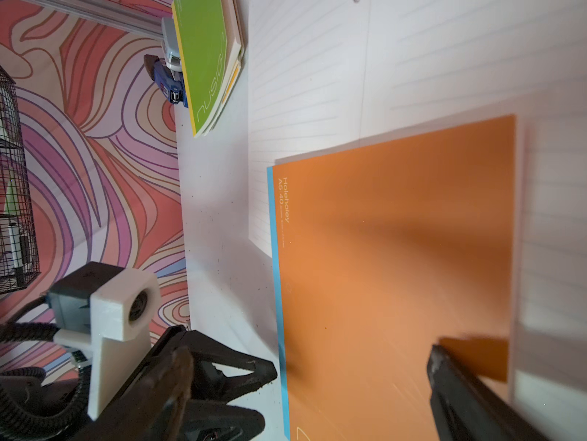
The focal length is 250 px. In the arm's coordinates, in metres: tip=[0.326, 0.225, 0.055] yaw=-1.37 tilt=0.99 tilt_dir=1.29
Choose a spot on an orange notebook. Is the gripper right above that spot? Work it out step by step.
Orange notebook: pixel (392, 267)
Going straight down, the gripper lands at: (385, 329)
Offset right in the picture ≈ 0.005 m
Offset up in the picture ≈ 0.029 m
Picture right, in the arm's axes = (cos(yaw), sin(yaw)) = (cos(-1.37), sin(-1.37)) = (0.199, -0.980)
Picture up, in the arm's axes = (-sin(yaw), cos(yaw)) = (0.980, 0.199)
Move = offset right × picture right + offset up × picture up = 0.005 × (0.199, -0.980) + 0.029 × (0.980, 0.199) = (0.029, 0.001) m
Target = tip + move = (0.326, 0.225) + (0.029, 0.001) = (0.355, 0.226) m
Length of the move = √(0.029² + 0.001²) = 0.029 m
Lined up (within 0.02 m)? 0.029 ≥ 0.02, so no
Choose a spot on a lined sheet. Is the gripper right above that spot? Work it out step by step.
Lined sheet: pixel (316, 76)
Going straight down, the gripper lands at: (385, 329)
Offset right in the picture ≈ -0.050 m
Offset up in the picture ≈ 0.127 m
Picture right, in the arm's axes = (cos(yaw), sin(yaw)) = (cos(-1.37), sin(-1.37)) = (0.199, -0.980)
Picture up, in the arm's axes = (-sin(yaw), cos(yaw)) = (0.980, 0.199)
Move = offset right × picture right + offset up × picture up = -0.050 × (0.199, -0.980) + 0.127 × (0.980, 0.199) = (0.115, 0.074) m
Target = tip + move = (0.326, 0.225) + (0.115, 0.074) = (0.441, 0.299) m
Length of the move = √(0.115² + 0.074²) = 0.137 m
Lined up (within 0.02 m)? 0.137 ≥ 0.02, so no
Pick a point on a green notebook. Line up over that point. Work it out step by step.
Green notebook: pixel (204, 64)
Going straight down, the gripper lands at: (385, 329)
Offset right in the picture ≈ -0.253 m
Offset up in the picture ≈ 0.212 m
Picture right, in the arm's axes = (cos(yaw), sin(yaw)) = (cos(-1.37), sin(-1.37)) = (0.199, -0.980)
Picture up, in the arm's axes = (-sin(yaw), cos(yaw)) = (0.980, 0.199)
Move = offset right × picture right + offset up × picture up = -0.253 × (0.199, -0.980) + 0.212 × (0.980, 0.199) = (0.157, 0.290) m
Target = tip + move = (0.326, 0.225) + (0.157, 0.290) = (0.483, 0.515) m
Length of the move = √(0.157² + 0.290²) = 0.330 m
Already lined up (within 0.02 m)? 0.330 ≥ 0.02, so no
